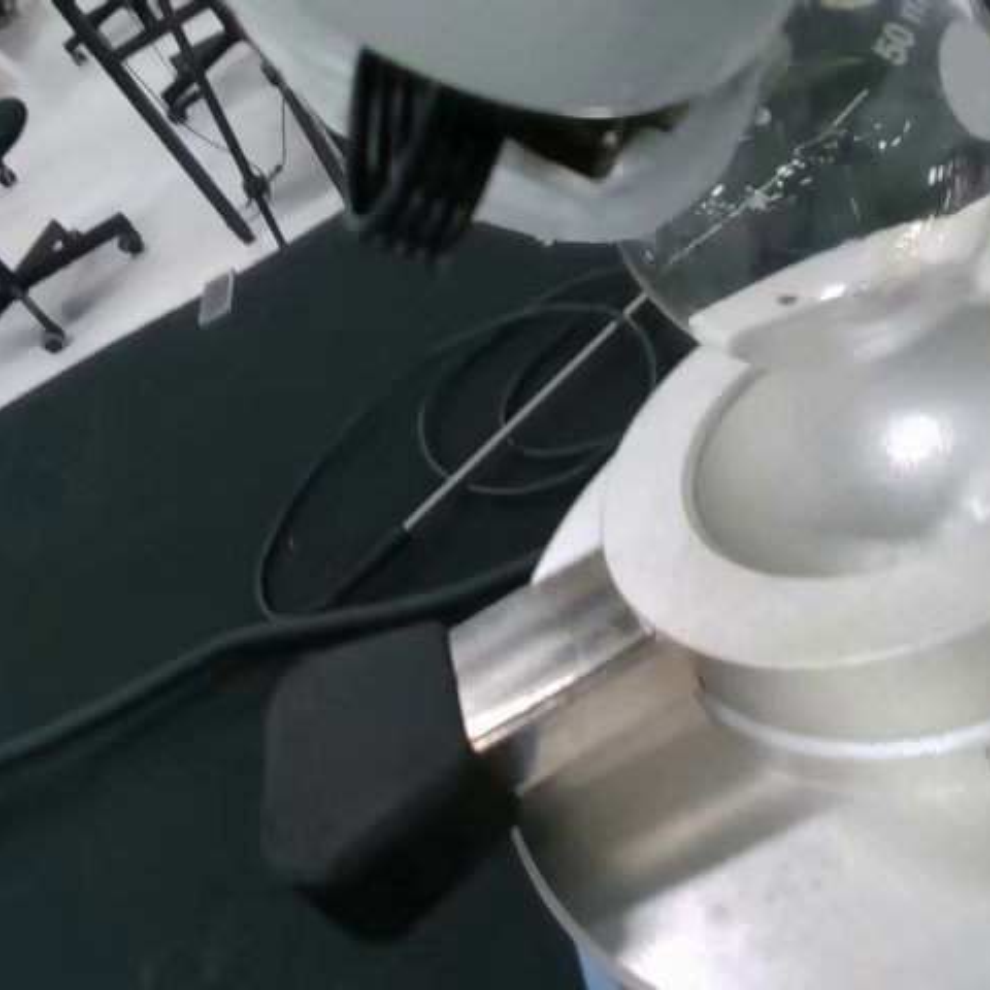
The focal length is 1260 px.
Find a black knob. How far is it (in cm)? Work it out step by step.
Pixel: (374, 774)
Edges: (261, 832), (470, 750)
Apparent span = √((470 − 261)² + (832 − 750)²) = 225 px
Real span ≈ 3.1 cm
Distance from the camera = focal length × real span / apparent span = 1260 × 3.1 / 225 = 17.4 cm
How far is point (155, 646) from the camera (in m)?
0.46
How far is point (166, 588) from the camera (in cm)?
48.9
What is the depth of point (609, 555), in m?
0.17
